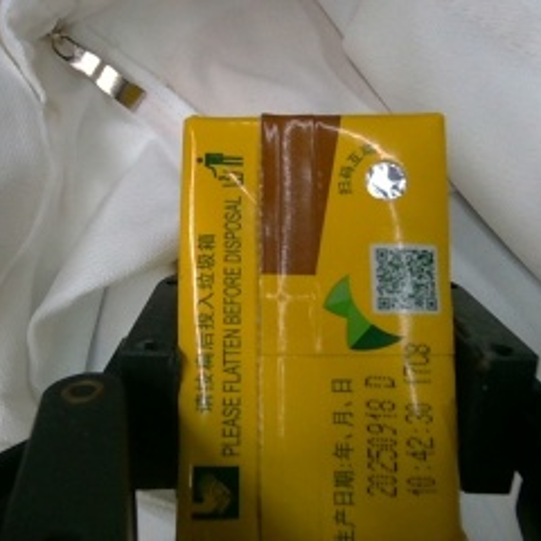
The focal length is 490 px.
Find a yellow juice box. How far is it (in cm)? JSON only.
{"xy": [318, 406], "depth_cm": 7.0}
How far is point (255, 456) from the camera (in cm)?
7.0
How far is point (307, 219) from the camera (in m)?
0.069
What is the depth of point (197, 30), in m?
0.170
